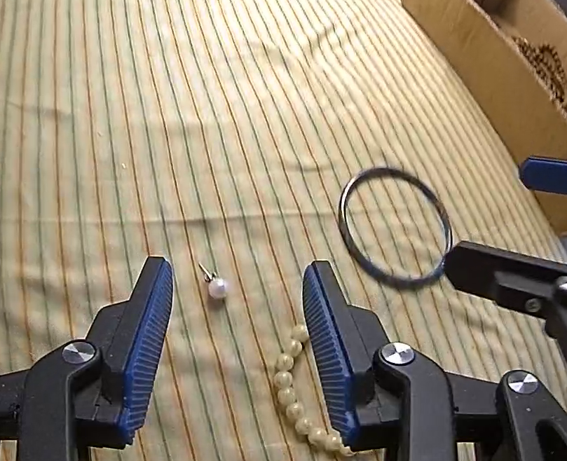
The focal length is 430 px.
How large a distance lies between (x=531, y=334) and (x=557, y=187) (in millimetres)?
89

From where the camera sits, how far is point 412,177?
0.809 feet

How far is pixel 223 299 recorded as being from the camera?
184 millimetres

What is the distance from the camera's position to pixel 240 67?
9.83 inches

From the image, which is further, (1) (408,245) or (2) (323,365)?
(1) (408,245)

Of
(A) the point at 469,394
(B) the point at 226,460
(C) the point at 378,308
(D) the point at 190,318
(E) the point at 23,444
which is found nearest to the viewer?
(E) the point at 23,444

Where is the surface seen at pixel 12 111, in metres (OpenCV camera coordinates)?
(-0.141, -0.058, 0.187)

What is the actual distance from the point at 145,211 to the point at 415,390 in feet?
0.49

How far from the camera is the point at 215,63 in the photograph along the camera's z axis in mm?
245

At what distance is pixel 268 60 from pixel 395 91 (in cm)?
9.2

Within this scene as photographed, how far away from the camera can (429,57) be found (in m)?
0.32

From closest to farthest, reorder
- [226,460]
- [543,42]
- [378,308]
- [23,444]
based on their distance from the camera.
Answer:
[23,444]
[226,460]
[378,308]
[543,42]

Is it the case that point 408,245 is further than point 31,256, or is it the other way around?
point 408,245

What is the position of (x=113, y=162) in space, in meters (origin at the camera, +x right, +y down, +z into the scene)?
(-0.082, -0.031, 0.195)

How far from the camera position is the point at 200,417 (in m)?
0.16

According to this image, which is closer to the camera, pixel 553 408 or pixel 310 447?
pixel 553 408

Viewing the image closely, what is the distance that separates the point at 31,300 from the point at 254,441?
0.353 feet

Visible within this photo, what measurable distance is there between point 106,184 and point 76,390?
0.458 feet

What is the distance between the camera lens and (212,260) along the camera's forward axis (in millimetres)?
190

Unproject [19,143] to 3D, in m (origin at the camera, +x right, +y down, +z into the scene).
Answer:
(-0.130, -0.040, 0.182)

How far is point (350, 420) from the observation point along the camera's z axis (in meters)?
0.07

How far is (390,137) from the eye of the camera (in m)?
0.26

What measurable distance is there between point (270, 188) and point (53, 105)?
4.82 inches
